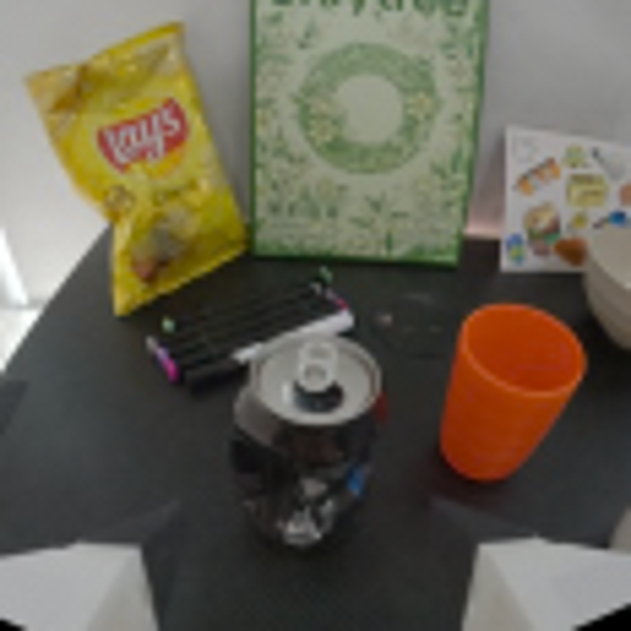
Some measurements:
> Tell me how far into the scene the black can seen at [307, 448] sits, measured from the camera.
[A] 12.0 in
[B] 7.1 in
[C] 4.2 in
B
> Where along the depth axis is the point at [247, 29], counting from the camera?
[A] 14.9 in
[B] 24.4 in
A
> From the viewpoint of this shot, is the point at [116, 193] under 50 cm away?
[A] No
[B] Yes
B
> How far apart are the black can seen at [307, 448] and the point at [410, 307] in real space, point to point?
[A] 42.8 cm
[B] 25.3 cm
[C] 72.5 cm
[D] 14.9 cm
B
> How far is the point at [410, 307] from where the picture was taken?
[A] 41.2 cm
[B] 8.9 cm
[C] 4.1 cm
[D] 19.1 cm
A
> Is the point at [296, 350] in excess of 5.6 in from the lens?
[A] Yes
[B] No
A
